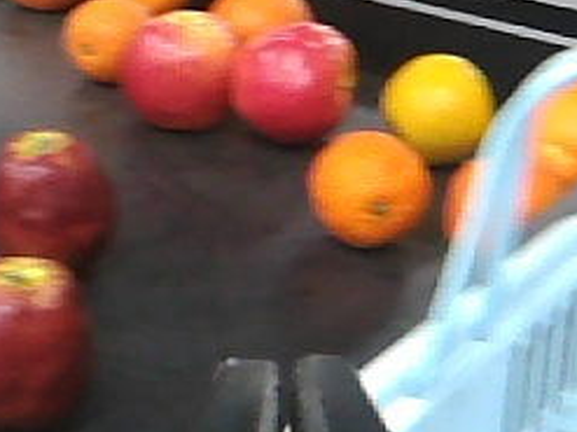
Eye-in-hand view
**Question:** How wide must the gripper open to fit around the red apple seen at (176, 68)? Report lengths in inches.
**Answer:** 3.1 inches.

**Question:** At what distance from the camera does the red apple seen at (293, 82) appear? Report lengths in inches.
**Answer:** 33.1 inches.

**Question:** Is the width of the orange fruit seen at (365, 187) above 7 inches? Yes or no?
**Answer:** No.

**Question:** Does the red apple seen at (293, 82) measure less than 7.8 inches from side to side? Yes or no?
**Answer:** Yes.

